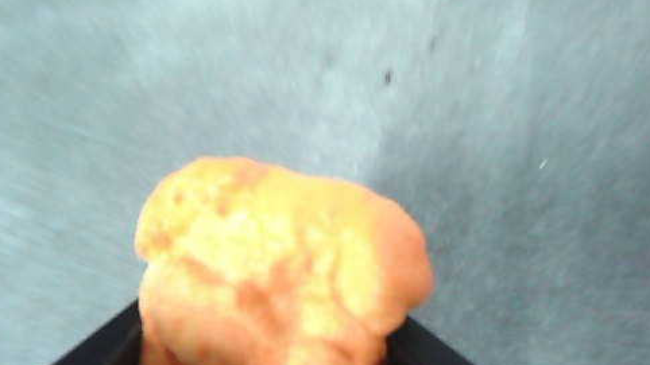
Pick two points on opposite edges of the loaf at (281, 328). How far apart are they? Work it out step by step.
True span ≈ 4.0 cm
Opposite edges: (142, 322), (389, 334)
Span in the image = √((389 - 142)² + (334 - 322)²) = 247 px
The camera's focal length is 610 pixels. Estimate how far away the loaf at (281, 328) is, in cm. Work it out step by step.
Depth = focal length × true span / span in the image = 610 × 4.0 / 247 = 9.9 cm
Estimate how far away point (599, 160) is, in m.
0.21
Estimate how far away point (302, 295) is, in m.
0.10
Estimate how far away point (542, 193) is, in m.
0.21
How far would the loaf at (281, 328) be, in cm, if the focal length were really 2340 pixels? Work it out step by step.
Depth = focal length × true span / span in the image = 2340 × 4.0 / 247 = 37.9 cm
